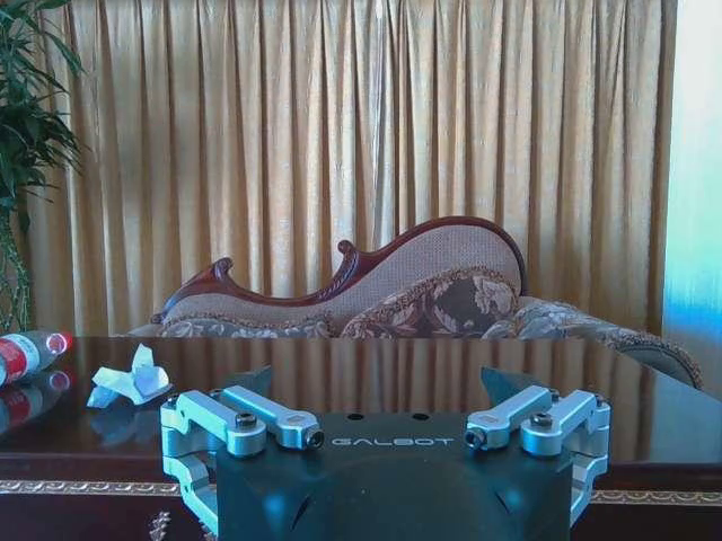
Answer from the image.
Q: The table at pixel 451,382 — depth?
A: approximately 0.59m
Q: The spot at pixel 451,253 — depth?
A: approximately 1.92m
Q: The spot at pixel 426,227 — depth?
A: approximately 1.99m
